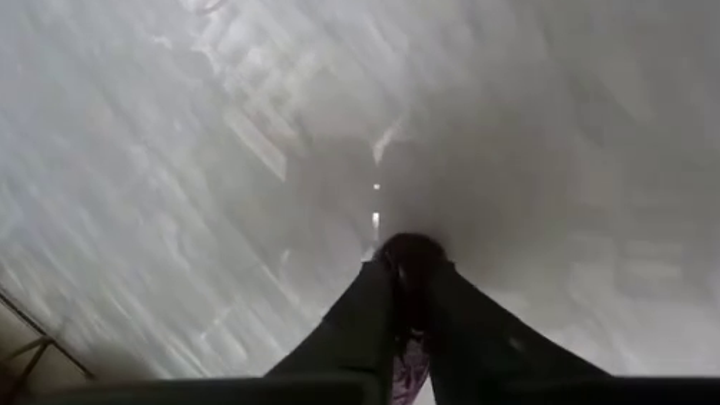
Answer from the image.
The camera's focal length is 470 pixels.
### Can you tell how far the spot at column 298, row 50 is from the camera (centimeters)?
11.5 cm

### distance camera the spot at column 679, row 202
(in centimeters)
10.5 cm

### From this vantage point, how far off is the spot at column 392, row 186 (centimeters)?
11.8 cm

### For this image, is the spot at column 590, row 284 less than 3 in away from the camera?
no

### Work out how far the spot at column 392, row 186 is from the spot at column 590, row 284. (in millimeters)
54 mm

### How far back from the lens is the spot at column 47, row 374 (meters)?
0.156 m

